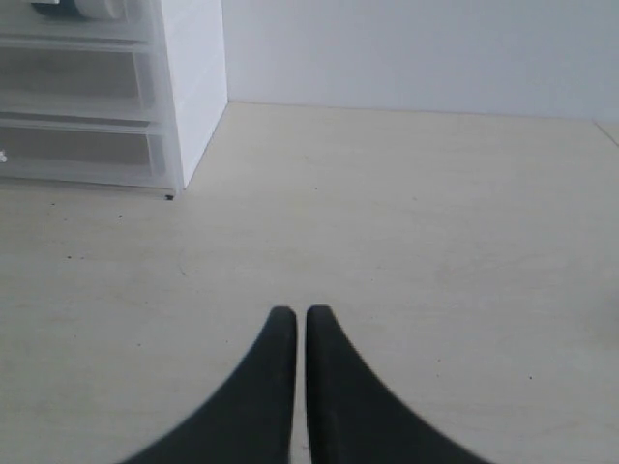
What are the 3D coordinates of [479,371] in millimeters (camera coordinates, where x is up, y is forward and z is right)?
(-106, 320, 114)

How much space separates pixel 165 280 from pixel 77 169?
184 millimetres

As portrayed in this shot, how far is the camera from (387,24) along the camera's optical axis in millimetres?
603

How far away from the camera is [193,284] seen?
378 millimetres

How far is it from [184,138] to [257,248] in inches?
5.58

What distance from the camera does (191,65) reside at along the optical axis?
48.0cm

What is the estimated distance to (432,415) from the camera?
0.962 feet

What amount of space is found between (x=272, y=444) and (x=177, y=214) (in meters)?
0.411

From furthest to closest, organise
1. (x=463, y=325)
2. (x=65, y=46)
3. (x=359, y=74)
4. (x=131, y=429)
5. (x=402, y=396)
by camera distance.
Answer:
(x=359, y=74) → (x=65, y=46) → (x=463, y=325) → (x=402, y=396) → (x=131, y=429)

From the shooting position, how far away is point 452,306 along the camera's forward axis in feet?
1.209

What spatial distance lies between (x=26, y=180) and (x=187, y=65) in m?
0.204

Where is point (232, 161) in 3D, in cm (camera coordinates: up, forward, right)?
(5.7, 54.2, -8.6)

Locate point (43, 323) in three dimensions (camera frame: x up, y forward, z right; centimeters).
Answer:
(-7.9, 34.1, -18.8)

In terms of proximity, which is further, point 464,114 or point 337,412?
point 464,114

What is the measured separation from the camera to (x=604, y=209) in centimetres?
48.7

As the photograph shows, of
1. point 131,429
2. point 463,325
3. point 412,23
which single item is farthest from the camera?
point 412,23

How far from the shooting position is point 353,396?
77 mm

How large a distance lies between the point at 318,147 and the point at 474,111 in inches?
9.52

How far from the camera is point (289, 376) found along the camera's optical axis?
85 mm

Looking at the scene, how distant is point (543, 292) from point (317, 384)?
0.356 m

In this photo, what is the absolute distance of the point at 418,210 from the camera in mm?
474

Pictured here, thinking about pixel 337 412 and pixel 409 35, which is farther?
pixel 409 35

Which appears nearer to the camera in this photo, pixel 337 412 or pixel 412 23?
pixel 337 412
